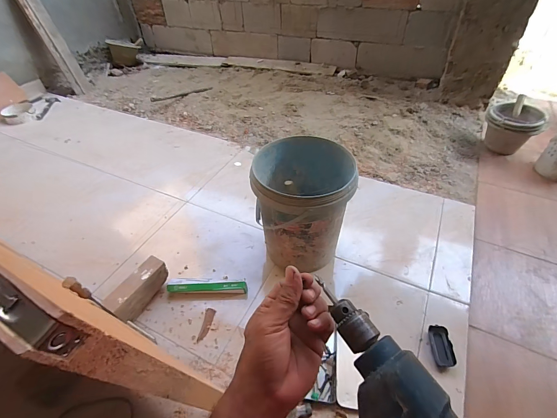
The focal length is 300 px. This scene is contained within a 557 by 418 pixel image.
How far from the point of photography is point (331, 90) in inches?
78.04

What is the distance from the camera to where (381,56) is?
2.124 meters

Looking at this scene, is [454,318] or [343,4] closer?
[454,318]

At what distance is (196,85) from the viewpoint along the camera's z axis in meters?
2.088

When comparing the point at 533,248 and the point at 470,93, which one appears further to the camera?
the point at 470,93

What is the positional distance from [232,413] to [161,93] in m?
2.120

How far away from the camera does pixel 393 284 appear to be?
0.974m

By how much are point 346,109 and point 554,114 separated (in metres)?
1.390

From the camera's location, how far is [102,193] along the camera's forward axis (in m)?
1.321

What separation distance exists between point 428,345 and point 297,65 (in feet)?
6.831

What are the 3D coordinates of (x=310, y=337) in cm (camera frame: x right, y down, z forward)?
(3.5, 14.2, 33.1)

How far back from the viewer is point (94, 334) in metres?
0.252

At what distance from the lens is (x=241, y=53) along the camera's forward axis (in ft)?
8.038

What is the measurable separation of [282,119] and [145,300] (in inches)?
48.55

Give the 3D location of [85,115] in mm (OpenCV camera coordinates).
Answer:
(-1204, -583, 1869)

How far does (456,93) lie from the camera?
187.2 cm

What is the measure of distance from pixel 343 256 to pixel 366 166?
576mm

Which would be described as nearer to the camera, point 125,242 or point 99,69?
point 125,242

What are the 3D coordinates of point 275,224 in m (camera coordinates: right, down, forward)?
(-0.009, 0.046, 0.880)

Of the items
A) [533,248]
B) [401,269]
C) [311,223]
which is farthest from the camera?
[533,248]

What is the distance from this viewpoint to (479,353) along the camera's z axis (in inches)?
33.27

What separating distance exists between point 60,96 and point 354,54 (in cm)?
208.8

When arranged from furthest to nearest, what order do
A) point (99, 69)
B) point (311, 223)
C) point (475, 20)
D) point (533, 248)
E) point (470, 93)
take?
point (99, 69) → point (470, 93) → point (475, 20) → point (533, 248) → point (311, 223)
